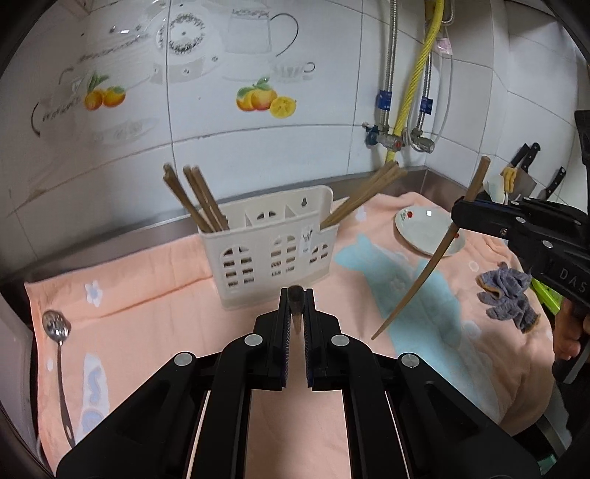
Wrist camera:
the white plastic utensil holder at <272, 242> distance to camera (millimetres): 277
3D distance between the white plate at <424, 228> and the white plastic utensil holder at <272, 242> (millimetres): 414
